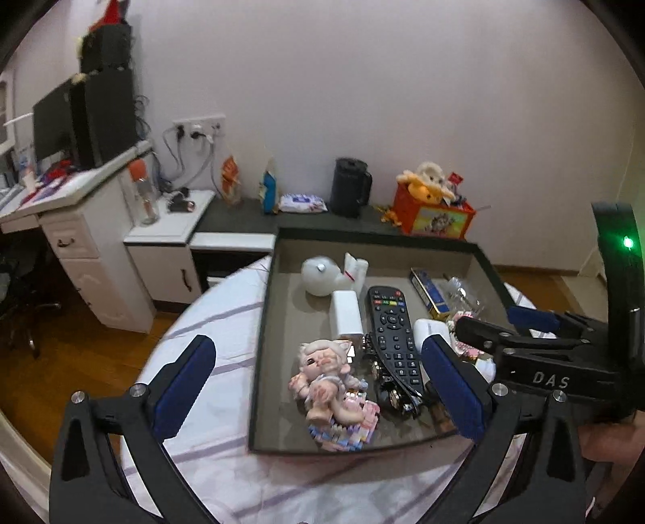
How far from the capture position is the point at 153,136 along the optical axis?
84.8 cm

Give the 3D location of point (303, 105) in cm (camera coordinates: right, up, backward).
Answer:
(-5.1, 63.6, -84.3)

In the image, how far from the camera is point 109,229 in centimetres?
66.4

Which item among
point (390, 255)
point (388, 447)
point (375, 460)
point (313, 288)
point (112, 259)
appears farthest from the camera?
point (112, 259)

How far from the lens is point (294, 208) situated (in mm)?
1007

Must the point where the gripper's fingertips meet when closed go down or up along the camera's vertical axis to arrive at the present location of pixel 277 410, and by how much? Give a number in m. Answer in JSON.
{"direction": "down", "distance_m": 0.088}

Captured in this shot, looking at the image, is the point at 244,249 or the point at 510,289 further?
the point at 244,249

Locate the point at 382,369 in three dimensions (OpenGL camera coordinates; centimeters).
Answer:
(5.5, -8.7, -18.9)

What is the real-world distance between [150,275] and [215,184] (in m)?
0.503

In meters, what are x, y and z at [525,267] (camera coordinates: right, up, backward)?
(1.717, -0.021, -1.515)

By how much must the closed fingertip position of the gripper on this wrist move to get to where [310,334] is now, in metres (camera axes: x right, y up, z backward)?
(-0.006, -0.035, -0.113)

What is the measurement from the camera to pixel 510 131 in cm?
84.8

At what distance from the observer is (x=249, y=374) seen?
0.677 ft

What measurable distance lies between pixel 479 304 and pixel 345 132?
89.0 cm

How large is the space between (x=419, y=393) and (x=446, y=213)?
3.019 ft

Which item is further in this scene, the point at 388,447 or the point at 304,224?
the point at 304,224

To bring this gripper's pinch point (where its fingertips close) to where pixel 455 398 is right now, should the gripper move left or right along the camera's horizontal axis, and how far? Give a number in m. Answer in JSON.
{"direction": "right", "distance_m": 0.052}

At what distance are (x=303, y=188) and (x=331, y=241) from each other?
0.853 m

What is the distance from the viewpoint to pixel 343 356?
18.7 centimetres

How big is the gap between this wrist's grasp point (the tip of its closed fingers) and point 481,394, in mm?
89

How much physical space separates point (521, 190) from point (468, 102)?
26.70 inches

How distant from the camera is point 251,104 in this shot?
0.825 metres

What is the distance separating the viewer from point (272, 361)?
0.699ft

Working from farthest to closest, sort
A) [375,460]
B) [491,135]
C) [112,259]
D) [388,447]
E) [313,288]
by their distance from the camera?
[491,135], [112,259], [313,288], [375,460], [388,447]

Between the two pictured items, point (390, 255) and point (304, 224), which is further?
point (304, 224)

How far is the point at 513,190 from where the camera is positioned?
3.535 feet

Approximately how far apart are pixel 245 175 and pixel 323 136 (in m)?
0.383
